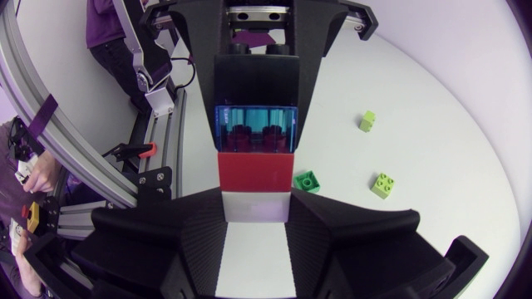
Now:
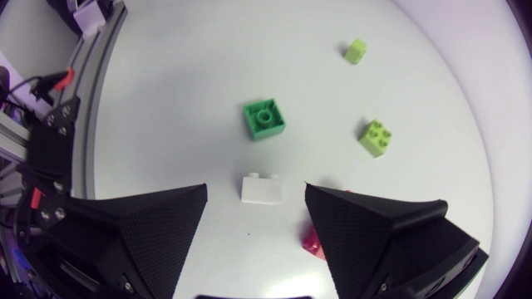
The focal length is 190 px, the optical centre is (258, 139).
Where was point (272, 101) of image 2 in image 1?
[311, 172]
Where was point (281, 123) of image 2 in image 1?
[317, 185]
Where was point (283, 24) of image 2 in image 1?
[313, 108]
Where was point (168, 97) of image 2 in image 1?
hidden
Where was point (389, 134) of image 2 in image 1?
[392, 181]
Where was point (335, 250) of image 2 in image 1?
on the gripper
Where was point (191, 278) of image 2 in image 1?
[258, 287]
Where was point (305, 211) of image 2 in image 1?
hidden
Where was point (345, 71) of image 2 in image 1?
[360, 140]
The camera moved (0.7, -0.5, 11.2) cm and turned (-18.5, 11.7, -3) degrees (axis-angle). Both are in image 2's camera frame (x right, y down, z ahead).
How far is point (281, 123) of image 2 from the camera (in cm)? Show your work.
Match in image 1: (317, 185)
Lens distortion: small
Without the rotation = (317, 185) rotated by (18.5, -11.7, 3) degrees = (274, 124)
Shift in x = 274 - 281 = -7 px, too small to triangulate
Depth ≈ 18.0 cm
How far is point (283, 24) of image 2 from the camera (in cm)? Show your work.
Match in image 1: (313, 108)
Lens distortion: too large to triangulate
Depth ≈ 26.8 cm
